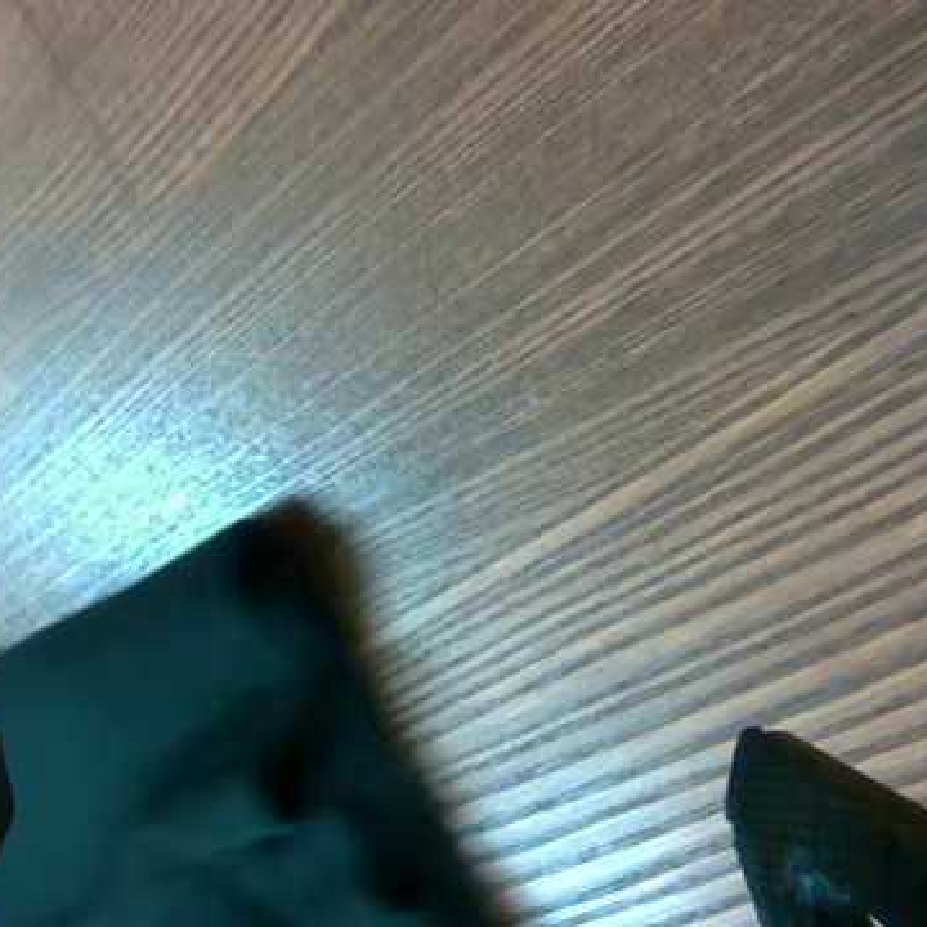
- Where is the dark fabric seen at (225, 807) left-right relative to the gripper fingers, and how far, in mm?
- Left 43 millimetres.
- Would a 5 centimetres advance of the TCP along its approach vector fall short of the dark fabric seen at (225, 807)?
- Yes.
